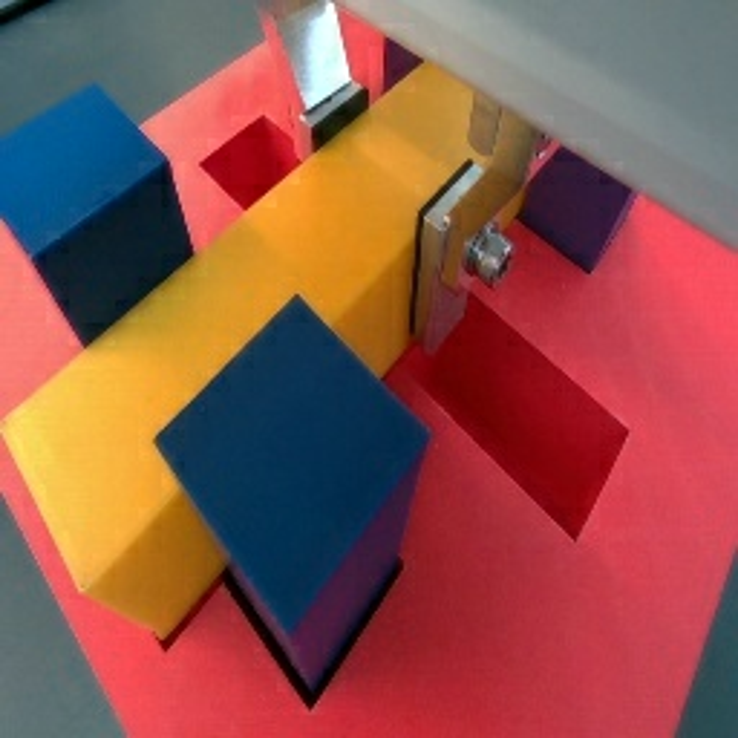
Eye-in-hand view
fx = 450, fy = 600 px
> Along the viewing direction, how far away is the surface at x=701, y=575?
11.4 centimeters
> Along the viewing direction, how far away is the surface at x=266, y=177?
20.8 centimeters
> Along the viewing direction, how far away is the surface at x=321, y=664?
9.1 centimeters
